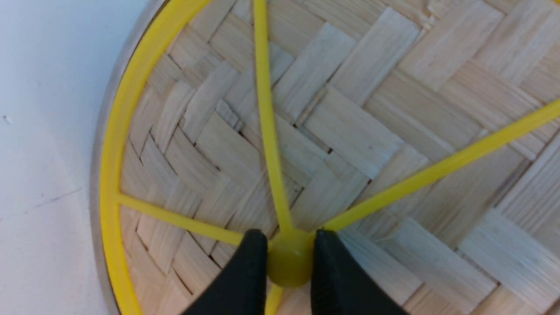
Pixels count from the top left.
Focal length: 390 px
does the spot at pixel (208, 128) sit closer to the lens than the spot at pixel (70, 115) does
Yes
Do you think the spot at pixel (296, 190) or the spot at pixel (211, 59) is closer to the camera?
spot at pixel (296, 190)
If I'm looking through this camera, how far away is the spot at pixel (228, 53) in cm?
13.3
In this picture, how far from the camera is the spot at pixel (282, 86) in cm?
12.3
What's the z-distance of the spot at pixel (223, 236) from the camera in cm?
12.5
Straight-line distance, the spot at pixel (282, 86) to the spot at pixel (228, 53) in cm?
2.5
